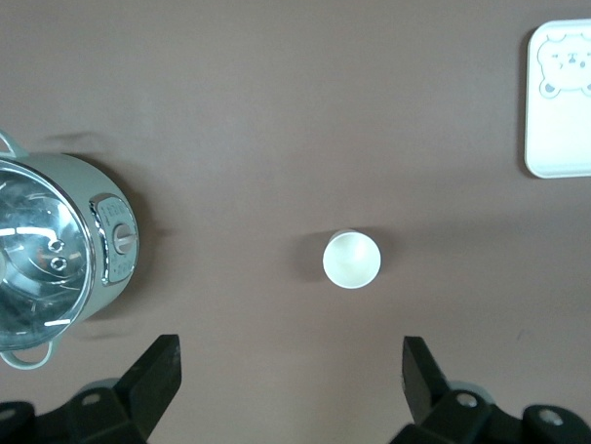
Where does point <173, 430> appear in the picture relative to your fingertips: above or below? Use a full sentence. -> Point <173, 430> appears below the fingertips in the picture.
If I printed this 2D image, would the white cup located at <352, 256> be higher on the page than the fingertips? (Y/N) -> Y.
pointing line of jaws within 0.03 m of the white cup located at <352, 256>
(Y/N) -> N.
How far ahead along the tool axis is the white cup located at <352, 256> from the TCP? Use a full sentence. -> Measured along the approach axis, the fingertips are short of the white cup located at <352, 256> by 0.341 m.
